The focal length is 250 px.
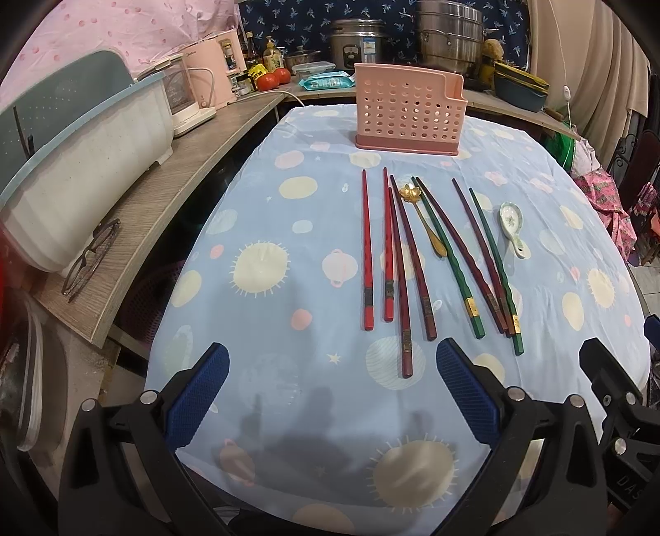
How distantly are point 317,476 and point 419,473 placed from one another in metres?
0.076

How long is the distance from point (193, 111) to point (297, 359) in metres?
0.665

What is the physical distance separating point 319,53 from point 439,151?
96.6cm

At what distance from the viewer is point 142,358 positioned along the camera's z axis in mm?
283

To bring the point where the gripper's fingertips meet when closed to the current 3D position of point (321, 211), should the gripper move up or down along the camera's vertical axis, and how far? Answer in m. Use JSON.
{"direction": "up", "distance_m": 0.102}

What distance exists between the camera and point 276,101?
1.849ft

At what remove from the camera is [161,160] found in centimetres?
38.1

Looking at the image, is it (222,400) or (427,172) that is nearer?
(222,400)

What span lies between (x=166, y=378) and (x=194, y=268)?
0.437 feet

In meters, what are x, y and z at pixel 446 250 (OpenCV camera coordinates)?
(0.122, -0.018, 0.248)

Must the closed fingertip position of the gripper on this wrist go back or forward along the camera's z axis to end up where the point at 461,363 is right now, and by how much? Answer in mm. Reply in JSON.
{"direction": "back", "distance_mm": 44}

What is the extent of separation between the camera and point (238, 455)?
0.151 m

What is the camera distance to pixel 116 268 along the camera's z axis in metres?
0.218

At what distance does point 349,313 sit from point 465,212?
203mm

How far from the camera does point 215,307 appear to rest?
23.5cm

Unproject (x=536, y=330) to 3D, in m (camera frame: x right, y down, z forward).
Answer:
(0.204, 0.062, 0.184)

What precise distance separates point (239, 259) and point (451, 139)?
1.272ft

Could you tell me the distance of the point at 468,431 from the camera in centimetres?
14.5

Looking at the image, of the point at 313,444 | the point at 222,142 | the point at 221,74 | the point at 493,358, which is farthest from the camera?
the point at 221,74

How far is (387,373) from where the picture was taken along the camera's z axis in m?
0.185

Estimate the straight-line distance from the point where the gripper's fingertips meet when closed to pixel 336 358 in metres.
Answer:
0.077

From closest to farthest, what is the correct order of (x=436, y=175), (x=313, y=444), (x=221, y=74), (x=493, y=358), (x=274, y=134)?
(x=313, y=444) < (x=493, y=358) < (x=436, y=175) < (x=274, y=134) < (x=221, y=74)

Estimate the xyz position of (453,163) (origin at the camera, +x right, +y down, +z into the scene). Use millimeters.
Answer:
(199, -168, 353)

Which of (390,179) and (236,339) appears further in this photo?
(390,179)

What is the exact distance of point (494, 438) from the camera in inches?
2.08

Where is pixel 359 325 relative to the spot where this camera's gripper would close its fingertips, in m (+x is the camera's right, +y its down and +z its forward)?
(0.025, 0.015, 0.083)

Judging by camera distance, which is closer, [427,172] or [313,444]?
[313,444]
